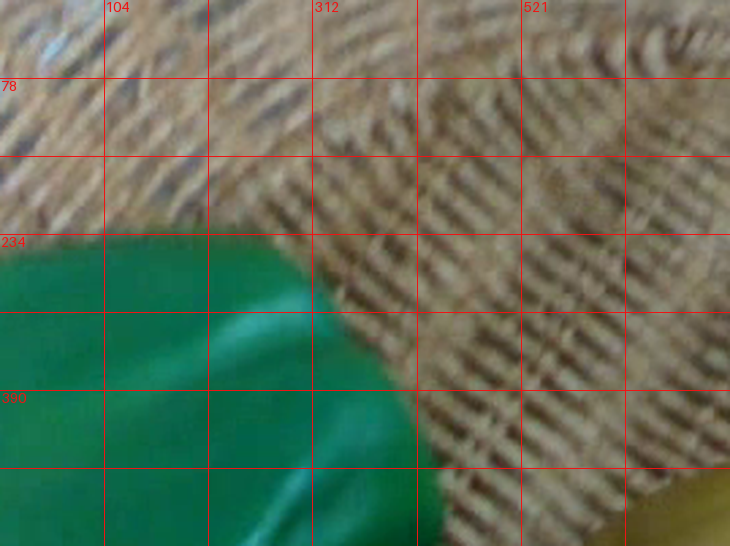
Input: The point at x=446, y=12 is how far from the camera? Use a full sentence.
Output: The point at x=446, y=12 appears at a camera distance of 29 cm.
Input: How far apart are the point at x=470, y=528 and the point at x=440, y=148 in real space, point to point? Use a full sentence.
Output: The distance of the point at x=470, y=528 from the point at x=440, y=148 is about 7 cm.
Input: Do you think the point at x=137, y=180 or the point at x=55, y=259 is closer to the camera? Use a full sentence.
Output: Between the point at x=137, y=180 and the point at x=55, y=259, the one that comes first in depth is the point at x=55, y=259.
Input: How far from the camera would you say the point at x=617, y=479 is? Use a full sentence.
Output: The camera's distance to the point at x=617, y=479 comes out to 26 cm.
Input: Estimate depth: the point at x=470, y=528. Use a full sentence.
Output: The point at x=470, y=528 appears at a camera distance of 26 cm.
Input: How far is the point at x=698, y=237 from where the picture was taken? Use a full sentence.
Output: The point at x=698, y=237 lies at roughly 27 cm from the camera.
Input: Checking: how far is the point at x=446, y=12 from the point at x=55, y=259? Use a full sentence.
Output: Between the point at x=446, y=12 and the point at x=55, y=259, the distance is 10 cm.
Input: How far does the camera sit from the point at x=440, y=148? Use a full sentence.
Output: Looking through the camera, the point at x=440, y=148 is about 28 cm away.
